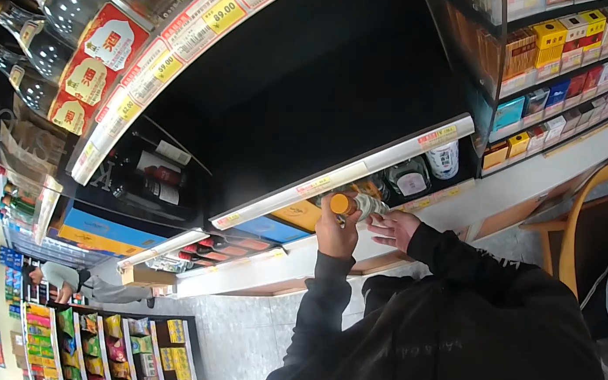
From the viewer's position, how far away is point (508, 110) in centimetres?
34.7

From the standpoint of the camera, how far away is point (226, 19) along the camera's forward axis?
0.554ft

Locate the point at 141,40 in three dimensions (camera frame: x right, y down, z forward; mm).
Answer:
(-152, -134, 185)

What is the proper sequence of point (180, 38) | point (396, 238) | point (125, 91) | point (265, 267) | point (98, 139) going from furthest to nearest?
1. point (265, 267)
2. point (396, 238)
3. point (98, 139)
4. point (125, 91)
5. point (180, 38)

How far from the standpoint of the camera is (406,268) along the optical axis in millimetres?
1414

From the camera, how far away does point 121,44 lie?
179 mm

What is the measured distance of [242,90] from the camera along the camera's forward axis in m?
0.644

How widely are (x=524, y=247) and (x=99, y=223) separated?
172.0cm

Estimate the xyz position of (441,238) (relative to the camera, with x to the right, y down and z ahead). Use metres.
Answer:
(0.248, 0.091, 0.438)

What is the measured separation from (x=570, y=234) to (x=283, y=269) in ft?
3.025

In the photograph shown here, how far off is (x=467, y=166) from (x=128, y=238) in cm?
85.4

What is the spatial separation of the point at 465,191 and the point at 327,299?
448 millimetres

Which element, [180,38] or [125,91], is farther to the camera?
[125,91]

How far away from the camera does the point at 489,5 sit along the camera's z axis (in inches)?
6.97

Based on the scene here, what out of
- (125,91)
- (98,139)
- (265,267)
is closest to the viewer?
(125,91)

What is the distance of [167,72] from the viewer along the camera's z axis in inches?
7.91

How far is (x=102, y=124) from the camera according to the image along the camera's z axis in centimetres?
24.2

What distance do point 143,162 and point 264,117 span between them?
32.8cm

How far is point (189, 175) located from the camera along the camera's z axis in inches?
24.94

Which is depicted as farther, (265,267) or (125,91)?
(265,267)

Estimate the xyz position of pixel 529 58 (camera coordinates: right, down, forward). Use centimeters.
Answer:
(30.7, -18.0, 23.6)

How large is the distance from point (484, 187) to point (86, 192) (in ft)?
3.094
